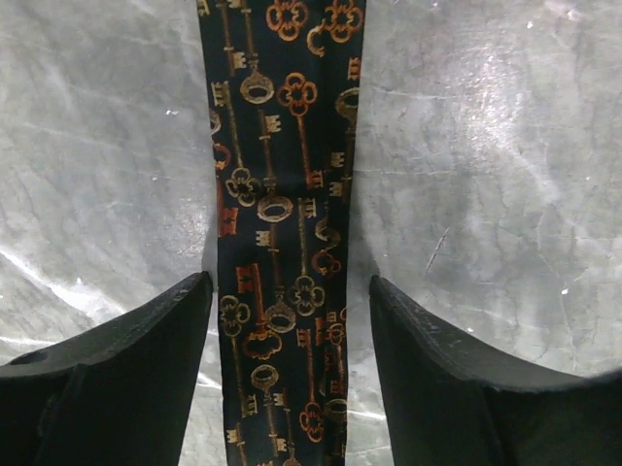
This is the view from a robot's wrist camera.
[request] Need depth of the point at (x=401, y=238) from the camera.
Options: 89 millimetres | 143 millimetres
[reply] 143 millimetres
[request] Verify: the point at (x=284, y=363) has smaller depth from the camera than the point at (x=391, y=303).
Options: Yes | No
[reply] No
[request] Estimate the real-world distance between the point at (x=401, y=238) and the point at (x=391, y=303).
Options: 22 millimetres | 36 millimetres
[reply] 36 millimetres
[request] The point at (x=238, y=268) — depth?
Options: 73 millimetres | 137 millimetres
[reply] 137 millimetres
